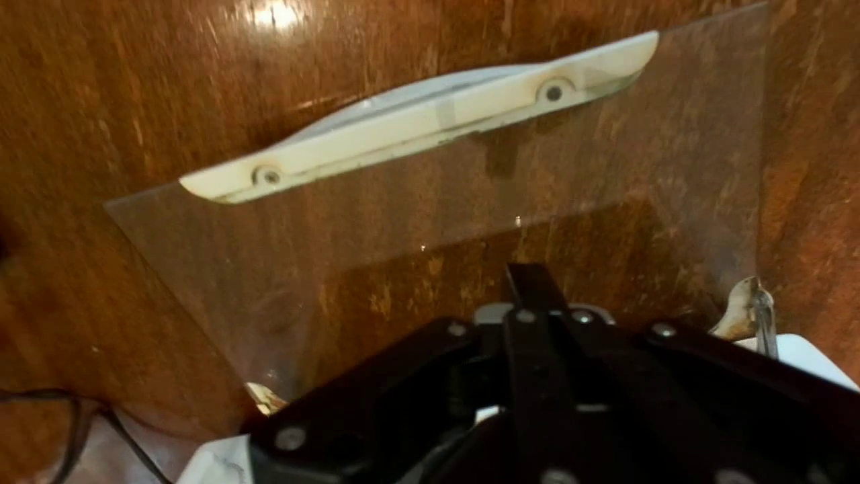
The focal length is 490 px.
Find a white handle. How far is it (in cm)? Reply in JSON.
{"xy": [431, 127], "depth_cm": 19.2}
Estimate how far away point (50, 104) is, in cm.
23.0
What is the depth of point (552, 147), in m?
0.23
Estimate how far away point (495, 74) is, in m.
0.21
